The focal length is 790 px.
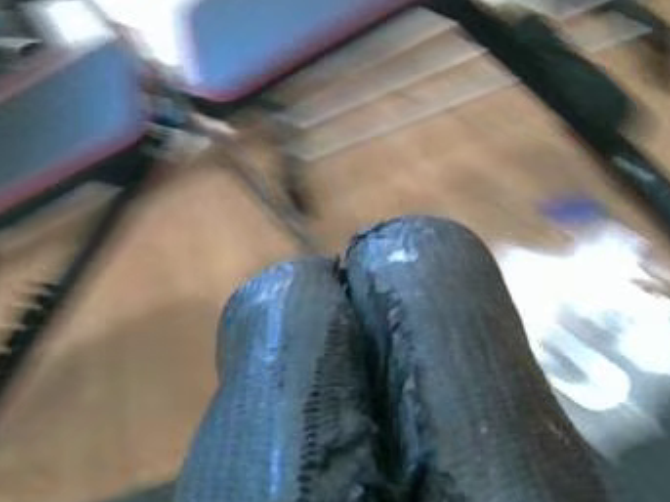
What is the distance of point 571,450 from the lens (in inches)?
2.56

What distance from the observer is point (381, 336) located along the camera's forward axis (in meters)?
0.074

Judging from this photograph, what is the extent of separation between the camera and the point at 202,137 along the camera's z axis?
0.807m

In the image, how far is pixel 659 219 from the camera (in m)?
0.929

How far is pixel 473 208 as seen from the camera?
43.27 inches

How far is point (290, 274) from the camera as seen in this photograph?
3.32 inches

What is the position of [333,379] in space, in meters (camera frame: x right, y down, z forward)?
(0.000, 0.011, 0.068)

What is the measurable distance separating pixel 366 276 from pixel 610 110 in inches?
33.48

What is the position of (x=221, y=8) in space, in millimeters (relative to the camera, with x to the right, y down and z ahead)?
(-124, -263, 844)

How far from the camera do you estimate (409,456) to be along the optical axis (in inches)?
2.52

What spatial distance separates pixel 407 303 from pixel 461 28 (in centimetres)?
77.0

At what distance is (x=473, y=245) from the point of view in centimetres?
9.0

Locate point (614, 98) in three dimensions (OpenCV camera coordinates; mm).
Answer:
(299, -164, 873)

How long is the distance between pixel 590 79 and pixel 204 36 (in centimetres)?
41.7

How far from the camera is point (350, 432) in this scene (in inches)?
2.53
